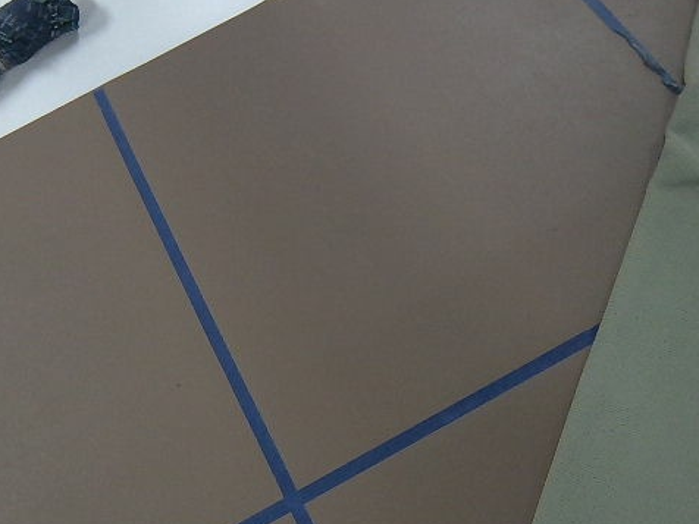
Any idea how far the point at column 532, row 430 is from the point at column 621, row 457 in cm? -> 5.8
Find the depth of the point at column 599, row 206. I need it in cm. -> 51.5
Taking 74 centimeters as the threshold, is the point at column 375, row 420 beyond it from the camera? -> No
